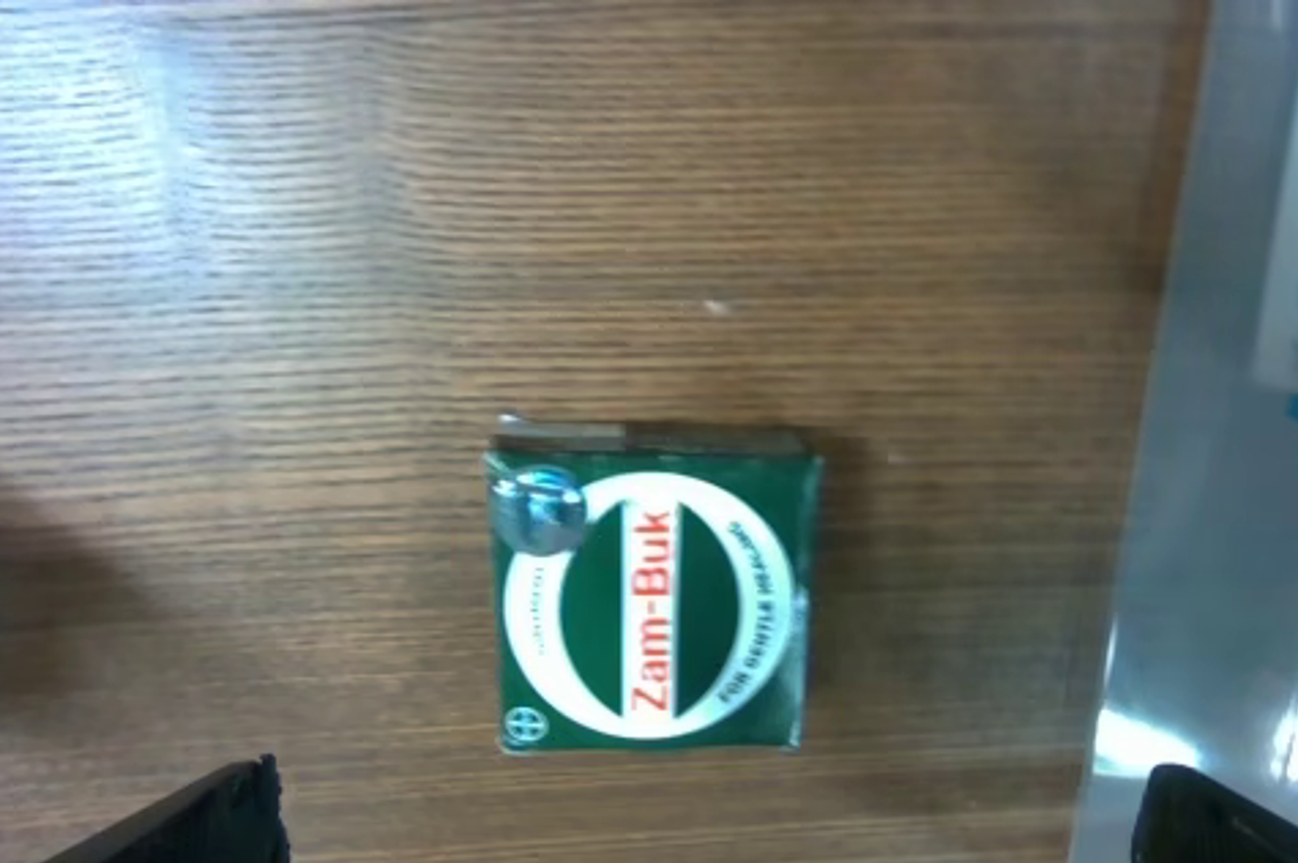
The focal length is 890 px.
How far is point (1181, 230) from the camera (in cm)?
18.3
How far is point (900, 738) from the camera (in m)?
0.22
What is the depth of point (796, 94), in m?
0.17
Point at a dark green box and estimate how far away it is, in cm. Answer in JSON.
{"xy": [649, 599], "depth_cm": 17.2}
